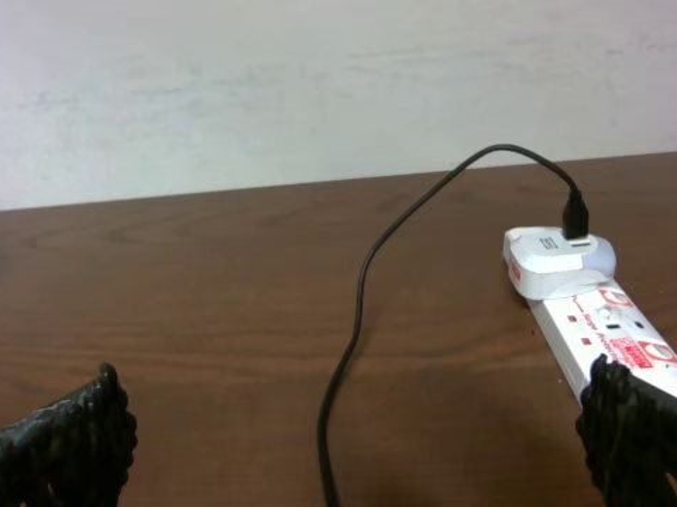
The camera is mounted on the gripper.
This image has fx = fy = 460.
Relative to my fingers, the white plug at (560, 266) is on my right.
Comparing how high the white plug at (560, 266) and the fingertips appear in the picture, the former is higher.
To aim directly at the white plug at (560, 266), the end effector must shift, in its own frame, down.
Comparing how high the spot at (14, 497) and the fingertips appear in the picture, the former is lower.
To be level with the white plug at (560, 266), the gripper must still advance 214 millimeters.
